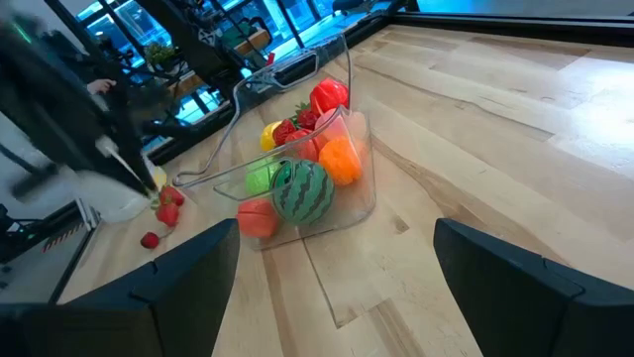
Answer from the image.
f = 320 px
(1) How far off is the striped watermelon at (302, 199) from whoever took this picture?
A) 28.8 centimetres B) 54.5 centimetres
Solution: A
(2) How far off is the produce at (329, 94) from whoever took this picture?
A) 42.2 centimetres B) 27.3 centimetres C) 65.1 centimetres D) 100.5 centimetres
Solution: A
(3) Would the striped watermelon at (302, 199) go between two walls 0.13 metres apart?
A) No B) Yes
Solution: B
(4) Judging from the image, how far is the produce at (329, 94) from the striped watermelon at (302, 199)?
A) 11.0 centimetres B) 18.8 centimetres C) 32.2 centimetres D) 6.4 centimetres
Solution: B
